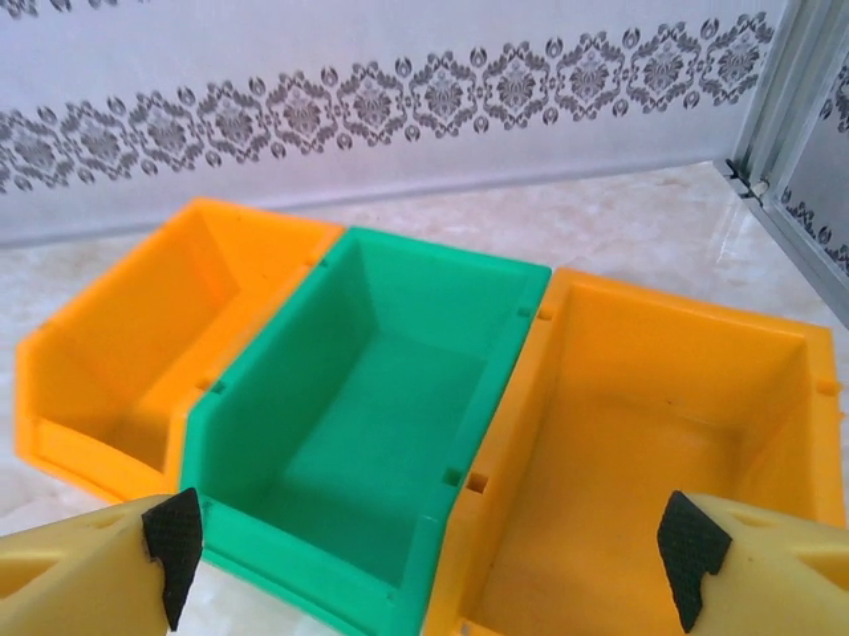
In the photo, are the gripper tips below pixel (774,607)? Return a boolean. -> False.
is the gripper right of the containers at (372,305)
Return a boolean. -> True
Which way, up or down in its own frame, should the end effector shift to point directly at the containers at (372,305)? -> Down.
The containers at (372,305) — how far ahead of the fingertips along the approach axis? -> Roughly 234 millimeters.
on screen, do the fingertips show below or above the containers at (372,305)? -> Below.
